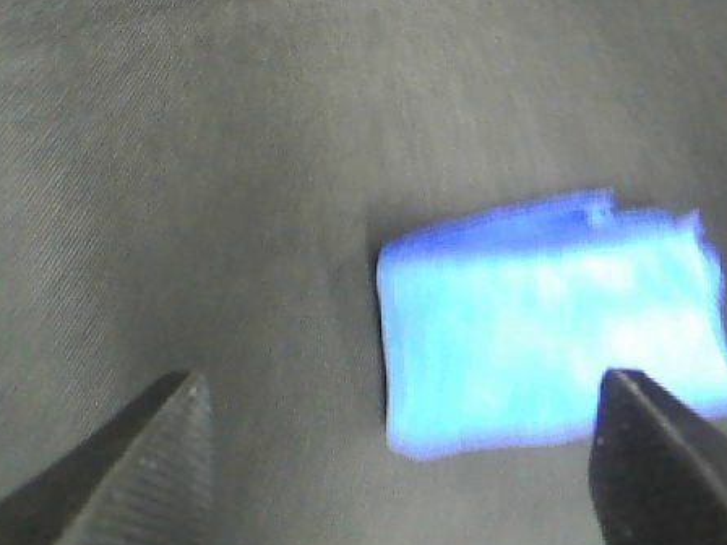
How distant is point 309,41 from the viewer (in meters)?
0.413

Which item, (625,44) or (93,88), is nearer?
(93,88)

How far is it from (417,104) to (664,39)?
0.160m

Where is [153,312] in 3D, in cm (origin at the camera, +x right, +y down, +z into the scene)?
(-9.9, 1.8, 38.8)

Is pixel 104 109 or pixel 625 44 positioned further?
pixel 625 44

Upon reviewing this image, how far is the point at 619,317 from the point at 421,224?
4.49 inches

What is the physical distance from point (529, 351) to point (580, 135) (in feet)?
0.418

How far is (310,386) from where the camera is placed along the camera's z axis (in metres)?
0.400

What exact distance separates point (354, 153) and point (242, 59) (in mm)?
74

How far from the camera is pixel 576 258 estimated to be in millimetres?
418

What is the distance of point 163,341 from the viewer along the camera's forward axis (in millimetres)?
388

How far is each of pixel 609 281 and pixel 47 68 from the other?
0.983 ft

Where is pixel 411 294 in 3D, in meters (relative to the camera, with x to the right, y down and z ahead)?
(0.025, 0.011, 0.410)

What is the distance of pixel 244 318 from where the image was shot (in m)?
0.396

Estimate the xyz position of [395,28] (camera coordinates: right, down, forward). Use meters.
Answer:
(0.017, -0.132, 0.424)

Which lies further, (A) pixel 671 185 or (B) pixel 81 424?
(A) pixel 671 185

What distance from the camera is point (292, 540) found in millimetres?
393

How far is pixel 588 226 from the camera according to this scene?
43.1 centimetres

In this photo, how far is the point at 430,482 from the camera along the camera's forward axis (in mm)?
409

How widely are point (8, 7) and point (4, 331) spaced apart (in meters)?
0.153

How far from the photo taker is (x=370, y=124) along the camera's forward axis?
1.367 ft
